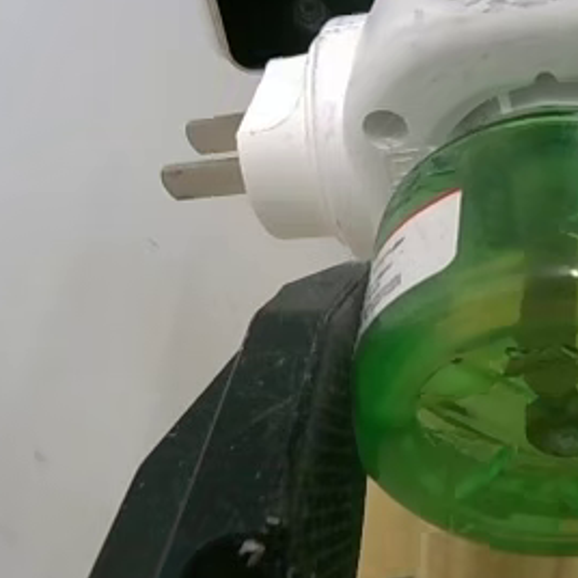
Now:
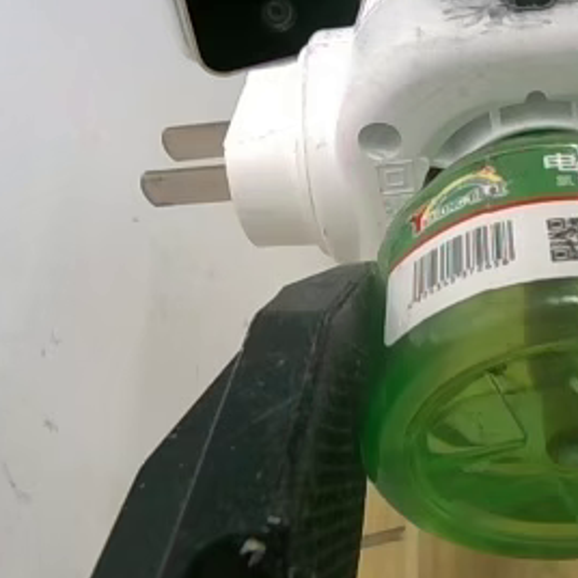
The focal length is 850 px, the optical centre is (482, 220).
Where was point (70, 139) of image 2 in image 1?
[89, 158]
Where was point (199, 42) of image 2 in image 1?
moved
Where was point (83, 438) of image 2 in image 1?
[75, 471]
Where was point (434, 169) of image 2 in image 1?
moved
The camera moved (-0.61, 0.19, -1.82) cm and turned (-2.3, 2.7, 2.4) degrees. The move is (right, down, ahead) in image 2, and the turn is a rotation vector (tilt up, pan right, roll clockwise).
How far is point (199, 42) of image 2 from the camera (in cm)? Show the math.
Match in image 1: it moved, so can't triangulate
Depth ≈ 17.7 cm
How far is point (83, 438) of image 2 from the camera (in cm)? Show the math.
Match in image 1: (75, 471)
Lens distortion: small
With the camera's turn undone = (75, 471) rotated by (2.3, -2.7, -2.4) degrees = (40, 458)
Shift in x = 40 - 83 = -43 px
Pixels from centre = 40 - 482 = -442 px
Depth = (focal length · move right - pixels from centre · move ahead) / shift = (850 · (-0.61) - (-442) · (-1.82)) / (-43) = (-518.5 - 804.44) / (-43) = -1322.94 / (-43) = 30.8 cm
